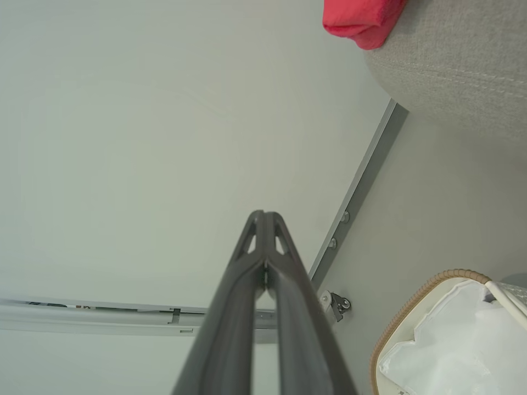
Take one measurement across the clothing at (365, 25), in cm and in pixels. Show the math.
True size: about 7.1 cm
Edges: (323, 25), (394, 25)
Apparent size = 394 - 323 = 71 px
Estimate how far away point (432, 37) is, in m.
0.209
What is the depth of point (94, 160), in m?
0.613
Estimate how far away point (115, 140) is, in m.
0.600
